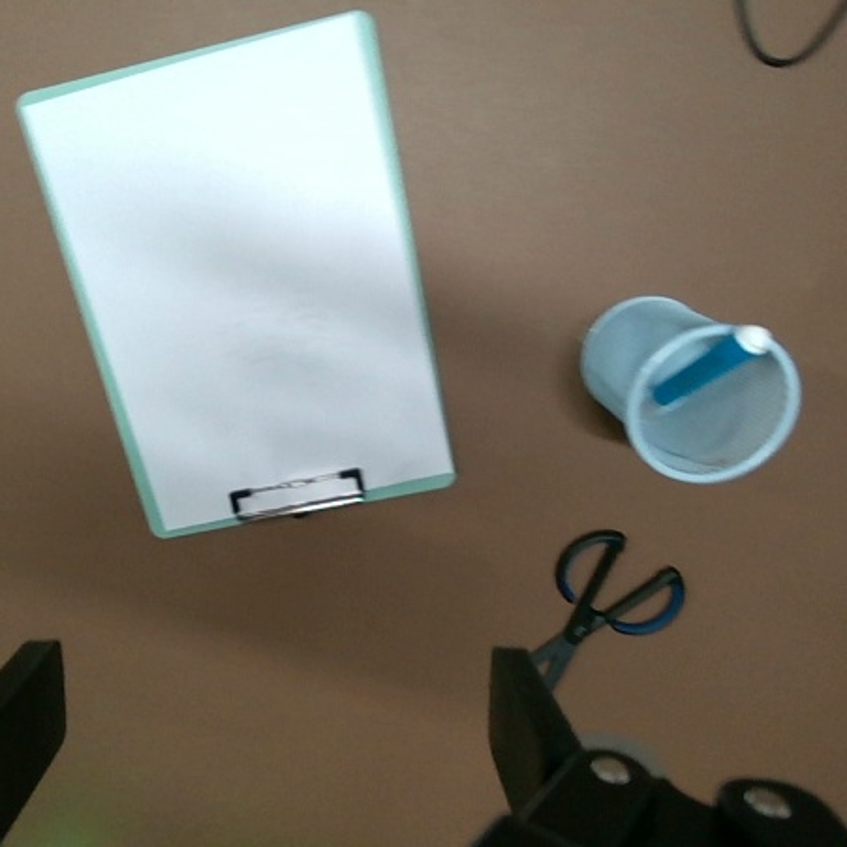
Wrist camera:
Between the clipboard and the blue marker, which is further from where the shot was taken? clipboard
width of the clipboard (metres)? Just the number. 0.223
